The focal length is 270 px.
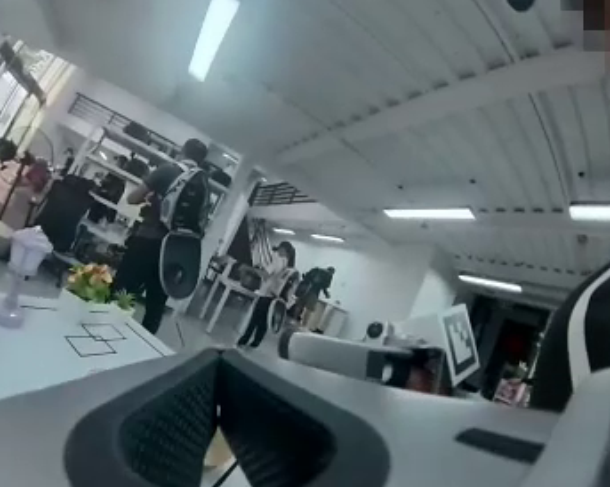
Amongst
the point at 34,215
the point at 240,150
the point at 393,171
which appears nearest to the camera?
the point at 34,215

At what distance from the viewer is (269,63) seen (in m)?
2.29

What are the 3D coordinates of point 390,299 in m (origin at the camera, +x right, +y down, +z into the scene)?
(1.563, 1.006, 5.067)

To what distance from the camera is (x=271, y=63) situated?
2.30m

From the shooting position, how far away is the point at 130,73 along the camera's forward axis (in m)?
2.76

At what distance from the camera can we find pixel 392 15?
5.021 ft

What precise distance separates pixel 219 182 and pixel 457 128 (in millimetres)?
2809

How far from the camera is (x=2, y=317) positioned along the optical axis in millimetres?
268

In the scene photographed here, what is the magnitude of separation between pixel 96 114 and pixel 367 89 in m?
4.17

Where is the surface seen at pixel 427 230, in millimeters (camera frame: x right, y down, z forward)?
(2042, -199, 4595)

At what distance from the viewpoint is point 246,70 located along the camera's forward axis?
2.46 metres

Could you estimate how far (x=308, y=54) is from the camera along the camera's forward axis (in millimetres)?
2094

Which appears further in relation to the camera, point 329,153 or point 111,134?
point 329,153

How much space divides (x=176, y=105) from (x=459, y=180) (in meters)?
3.86

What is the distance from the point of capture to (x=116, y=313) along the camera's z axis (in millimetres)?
565

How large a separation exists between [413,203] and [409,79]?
223.5 cm

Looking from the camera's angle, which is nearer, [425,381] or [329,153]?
[425,381]

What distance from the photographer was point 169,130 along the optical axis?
382.2 cm

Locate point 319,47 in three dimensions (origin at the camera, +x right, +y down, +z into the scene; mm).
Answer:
(213, -1604, 1982)

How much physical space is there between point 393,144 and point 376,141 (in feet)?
0.65

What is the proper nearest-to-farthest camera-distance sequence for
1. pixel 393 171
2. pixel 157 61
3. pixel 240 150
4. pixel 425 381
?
pixel 425 381
pixel 157 61
pixel 393 171
pixel 240 150

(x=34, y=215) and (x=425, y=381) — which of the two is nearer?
(x=425, y=381)

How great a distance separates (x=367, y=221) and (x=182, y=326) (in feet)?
11.91
